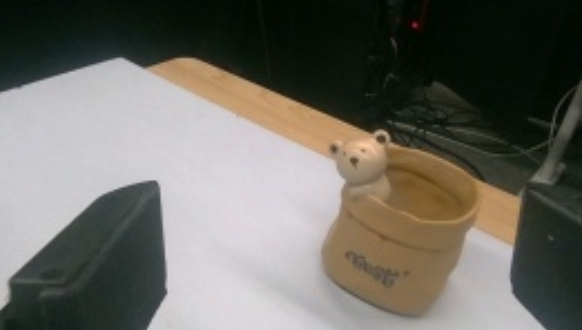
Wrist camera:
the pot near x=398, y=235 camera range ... 26.0 centimeters.
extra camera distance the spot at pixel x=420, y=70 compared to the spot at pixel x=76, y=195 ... 171.3 centimeters.
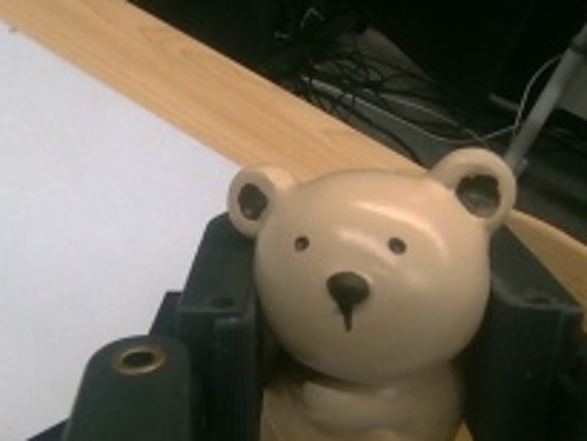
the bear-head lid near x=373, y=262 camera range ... 5.8 centimeters.
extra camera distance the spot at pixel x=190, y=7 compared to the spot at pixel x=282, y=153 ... 104.2 centimeters.
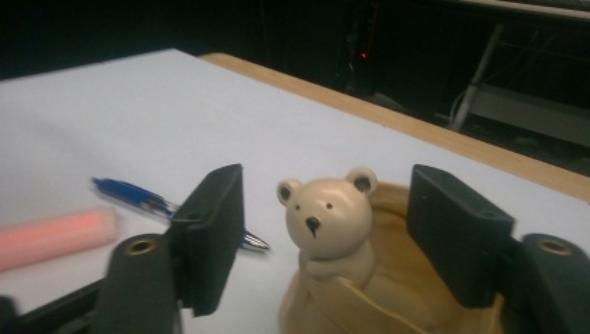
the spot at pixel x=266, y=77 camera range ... 51.4 centimeters.
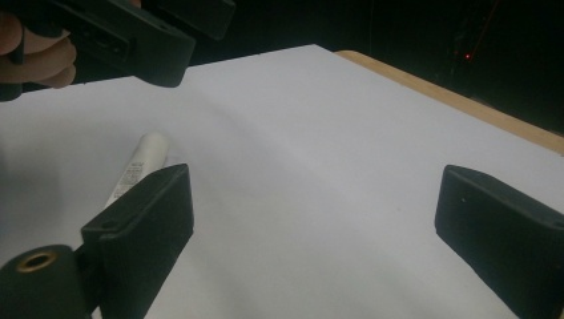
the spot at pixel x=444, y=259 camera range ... 19.4 centimeters.
